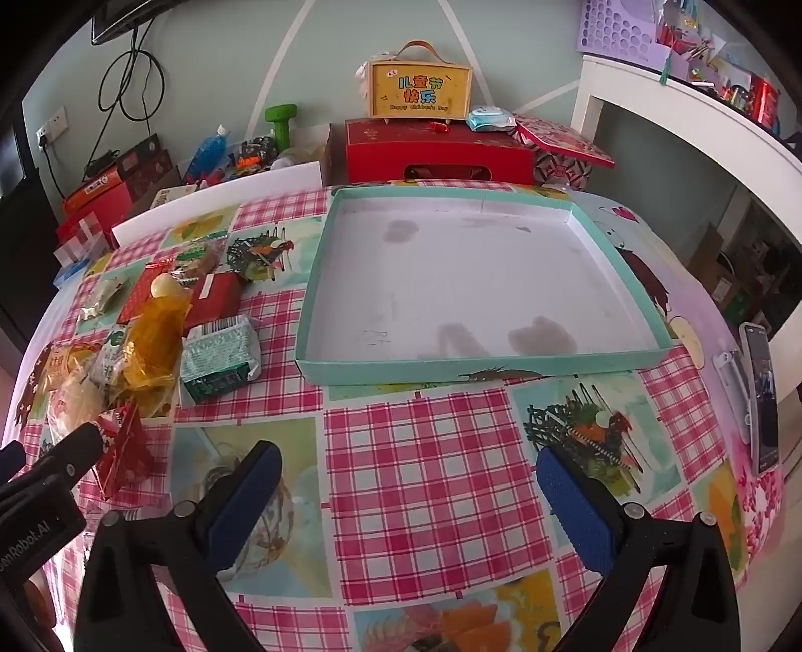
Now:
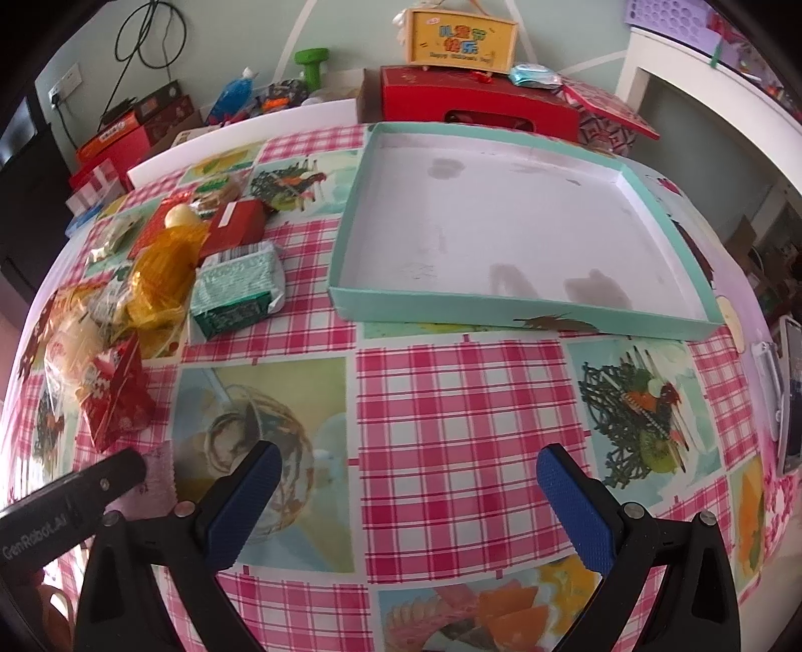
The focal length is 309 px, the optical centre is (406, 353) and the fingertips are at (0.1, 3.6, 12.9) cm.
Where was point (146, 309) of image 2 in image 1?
[141, 375]
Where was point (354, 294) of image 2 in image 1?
[317, 365]
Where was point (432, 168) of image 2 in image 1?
[387, 233]
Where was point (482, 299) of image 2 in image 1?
[427, 362]
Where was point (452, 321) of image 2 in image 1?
[404, 381]
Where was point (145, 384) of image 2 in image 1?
[144, 441]
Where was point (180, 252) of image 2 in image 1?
[167, 323]
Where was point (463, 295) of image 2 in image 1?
[410, 360]
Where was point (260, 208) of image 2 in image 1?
[235, 280]
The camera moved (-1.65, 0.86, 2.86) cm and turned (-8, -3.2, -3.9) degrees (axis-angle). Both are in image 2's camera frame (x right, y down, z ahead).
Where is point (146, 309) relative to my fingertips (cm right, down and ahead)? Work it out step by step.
Match in image 1: (141, 375)
Lens distortion: too large to triangulate
Depth ≈ 14.9 cm
Right of the camera ≈ -17.3 cm
Down from the camera ≈ -2.9 cm
Offset = (right, down, depth) - fingertips = (-17.3, -2.9, 14.9) - (0.1, 3.6, 12.9) = (-17.4, -6.5, 2.0) cm
Would the fingertips close on that exact spot? no
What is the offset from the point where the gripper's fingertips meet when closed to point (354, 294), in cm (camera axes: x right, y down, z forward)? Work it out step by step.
Match in image 1: (317, 365)
Lens distortion: too large to triangulate
Depth ≈ 15.2 cm
Right of the camera = (x - centre x) * depth / focal length = (354 - 406) * 15.2 / 309 = -2.6 cm
Down from the camera = (y - centre y) * depth / focal length = (294 - 353) * 15.2 / 309 = -2.9 cm
Offset = (right, down, depth) - fingertips = (-2.6, -2.9, 15.2) - (0.1, 3.6, 12.9) = (-2.7, -6.5, 2.3) cm
Would the fingertips close on that exact spot? no
